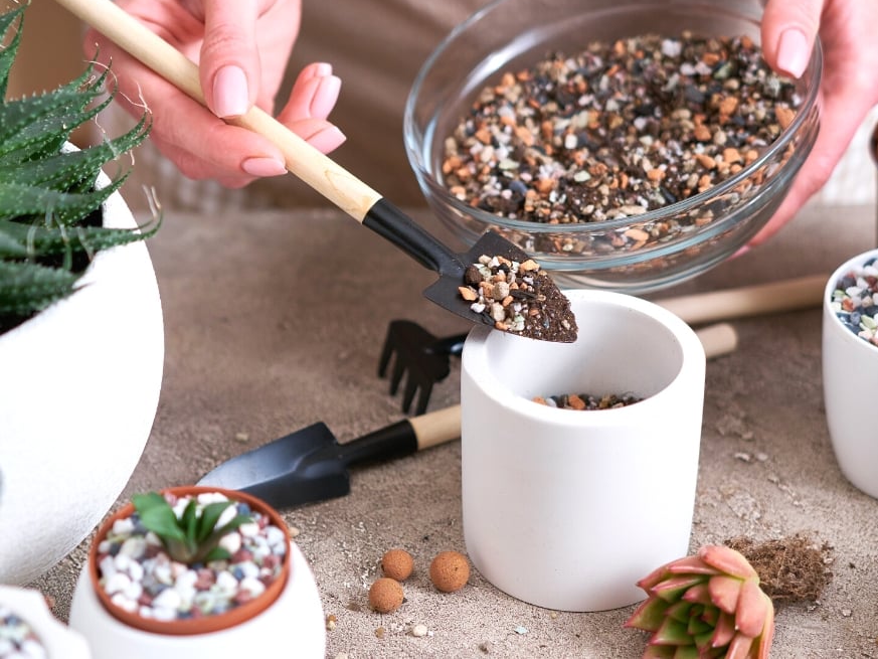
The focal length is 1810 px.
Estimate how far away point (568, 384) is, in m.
0.65
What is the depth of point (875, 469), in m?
0.67
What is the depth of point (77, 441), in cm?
55.4
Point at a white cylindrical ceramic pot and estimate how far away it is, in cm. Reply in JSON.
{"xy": [581, 461], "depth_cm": 58.4}
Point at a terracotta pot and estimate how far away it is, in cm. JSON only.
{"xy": [195, 622], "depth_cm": 51.7}
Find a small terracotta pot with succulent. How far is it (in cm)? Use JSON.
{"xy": [189, 559], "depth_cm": 53.2}
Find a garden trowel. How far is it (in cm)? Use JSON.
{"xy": [328, 458], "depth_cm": 66.9}
